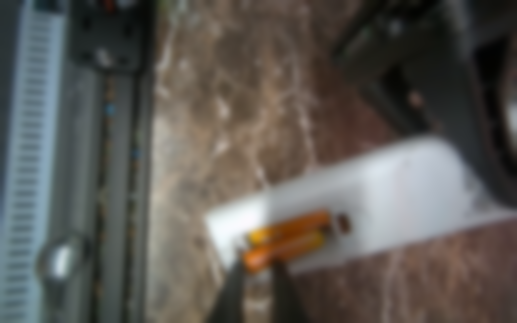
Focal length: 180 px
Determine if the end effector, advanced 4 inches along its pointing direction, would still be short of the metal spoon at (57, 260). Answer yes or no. No.
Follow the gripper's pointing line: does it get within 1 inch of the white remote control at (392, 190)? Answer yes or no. No.
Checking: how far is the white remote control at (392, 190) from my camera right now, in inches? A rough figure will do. 3 inches.
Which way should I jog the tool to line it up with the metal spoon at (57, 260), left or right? Left.
